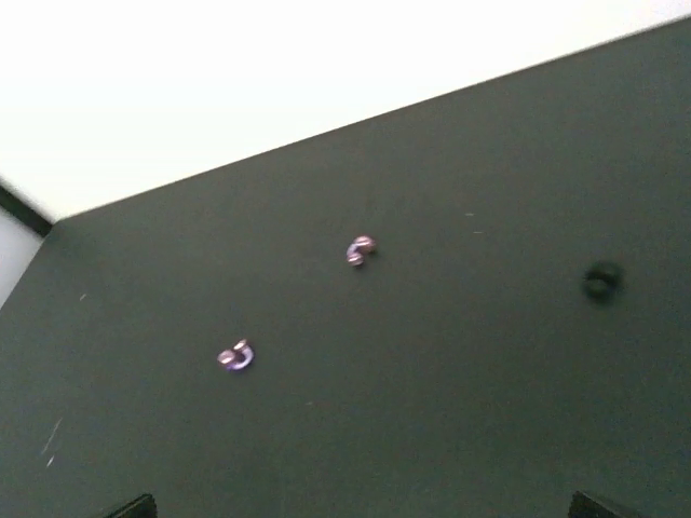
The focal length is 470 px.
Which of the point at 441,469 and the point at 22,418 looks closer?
the point at 441,469

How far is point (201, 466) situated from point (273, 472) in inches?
2.78

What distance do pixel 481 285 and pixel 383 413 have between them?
0.126 metres

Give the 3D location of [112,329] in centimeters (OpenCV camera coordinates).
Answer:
(-27.1, 8.3, 54.6)

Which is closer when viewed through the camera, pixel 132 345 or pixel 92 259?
pixel 132 345

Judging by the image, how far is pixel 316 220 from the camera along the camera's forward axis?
0.509 meters

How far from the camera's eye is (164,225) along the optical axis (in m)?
0.644

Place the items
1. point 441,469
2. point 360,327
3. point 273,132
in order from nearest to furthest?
point 441,469 → point 360,327 → point 273,132

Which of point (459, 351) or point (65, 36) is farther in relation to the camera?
point (65, 36)

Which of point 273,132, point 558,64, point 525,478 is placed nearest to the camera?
point 525,478

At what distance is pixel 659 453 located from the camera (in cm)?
25.6

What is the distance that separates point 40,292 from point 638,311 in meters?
0.738

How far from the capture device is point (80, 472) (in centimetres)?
42.9

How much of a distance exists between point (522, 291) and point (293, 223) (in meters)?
0.265

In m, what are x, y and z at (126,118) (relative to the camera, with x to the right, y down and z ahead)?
(-0.300, -0.193, 0.642)

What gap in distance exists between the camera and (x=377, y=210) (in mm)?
478

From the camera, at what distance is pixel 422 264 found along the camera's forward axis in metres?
0.410

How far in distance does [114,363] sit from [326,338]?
0.259m

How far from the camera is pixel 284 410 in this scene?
1.241 feet

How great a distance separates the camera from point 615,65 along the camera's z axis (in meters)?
0.463

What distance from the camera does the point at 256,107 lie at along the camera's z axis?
606 mm

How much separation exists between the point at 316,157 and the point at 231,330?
0.248m

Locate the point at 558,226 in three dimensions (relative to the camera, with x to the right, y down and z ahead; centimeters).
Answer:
(17.3, -2.7, 37.6)
